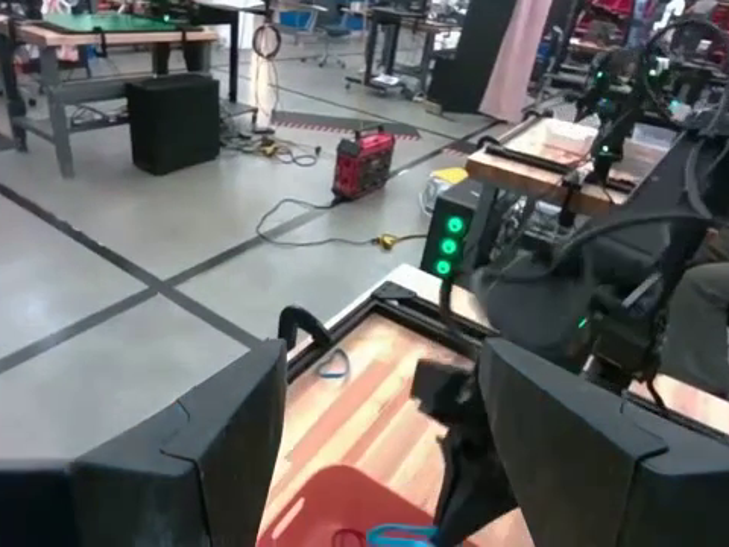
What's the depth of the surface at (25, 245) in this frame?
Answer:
250 cm
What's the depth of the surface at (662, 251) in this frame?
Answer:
38 cm
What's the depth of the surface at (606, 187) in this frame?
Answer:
176 cm
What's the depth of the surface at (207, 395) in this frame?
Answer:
7 cm
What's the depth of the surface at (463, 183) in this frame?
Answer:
265 cm
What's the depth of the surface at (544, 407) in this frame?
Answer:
8 cm
